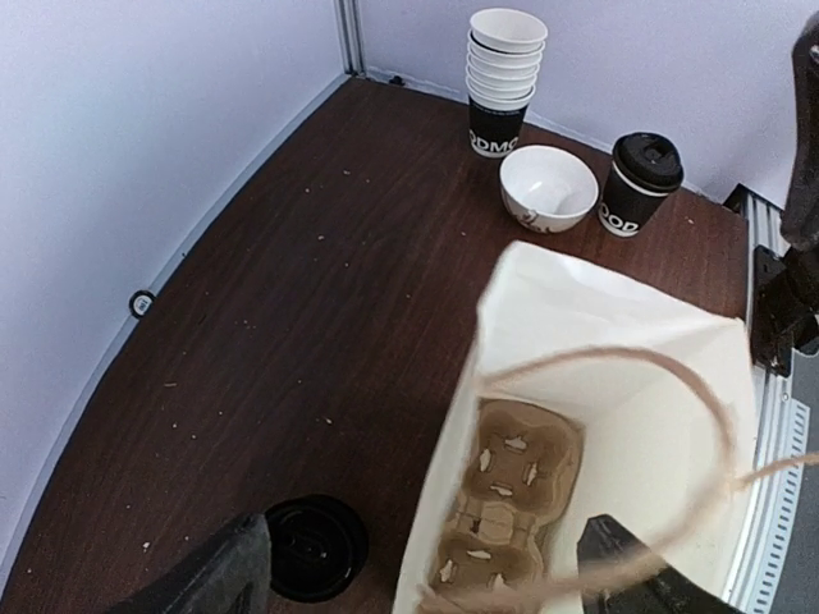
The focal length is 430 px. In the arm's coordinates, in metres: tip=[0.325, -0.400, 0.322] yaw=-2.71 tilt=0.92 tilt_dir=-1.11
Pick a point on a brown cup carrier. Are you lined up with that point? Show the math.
Brown cup carrier: at (525, 463)
Spot straight below the gripper: (436, 534)
Gap right in the picture: about 0.085 m
Gap up in the picture: about 0.065 m
Picture right, in the arm's axes = (cos(yaw), sin(yaw)) = (cos(-2.71), sin(-2.71)) = (-0.908, -0.418)
Picture up, in the arm's axes = (-sin(yaw), cos(yaw)) = (0.418, -0.908)
Move = gap right * picture right + gap up * picture up = 0.085 * (-0.908, -0.418) + 0.065 * (0.418, -0.908) = (-0.050, -0.095) m
Goal = tip + move = (0.325, -0.400) + (-0.050, -0.095) = (0.275, -0.495) m
Distance to move = sqrt((-0.050)^2 + (-0.095)^2) = 0.107 m
Lined up (within 0.02 m)? 0.107 >= 0.02, so no
